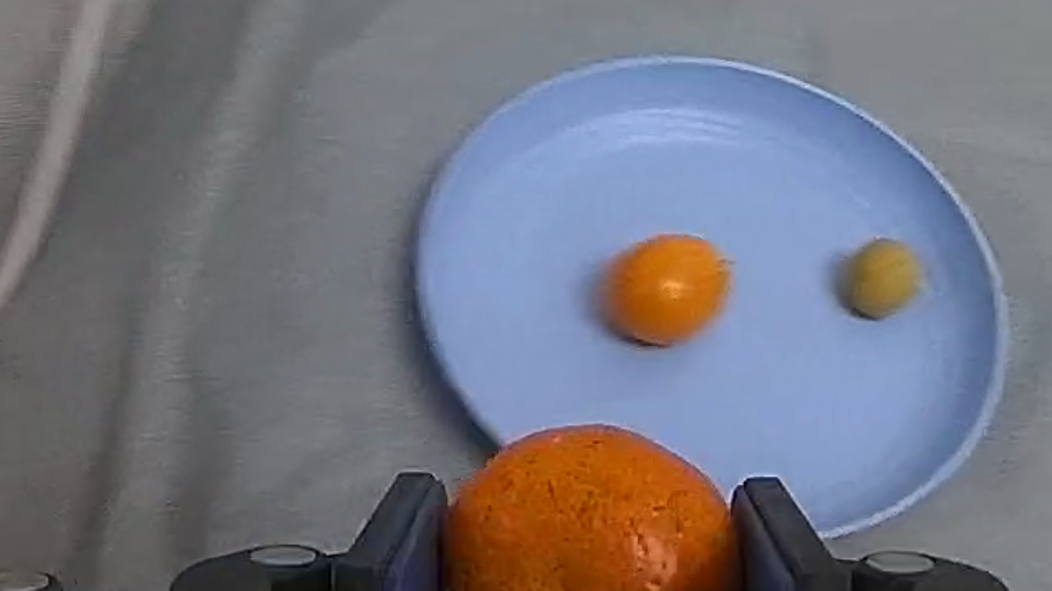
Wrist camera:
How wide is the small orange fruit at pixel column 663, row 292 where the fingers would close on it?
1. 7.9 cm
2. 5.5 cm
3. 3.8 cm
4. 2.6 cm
3. 3.8 cm
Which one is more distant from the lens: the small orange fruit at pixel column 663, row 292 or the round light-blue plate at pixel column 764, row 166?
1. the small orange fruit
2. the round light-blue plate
2. the round light-blue plate
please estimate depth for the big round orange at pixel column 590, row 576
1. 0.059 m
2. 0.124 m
2. 0.124 m
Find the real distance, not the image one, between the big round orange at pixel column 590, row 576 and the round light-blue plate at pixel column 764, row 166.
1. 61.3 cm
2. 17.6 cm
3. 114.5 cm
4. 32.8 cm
4. 32.8 cm
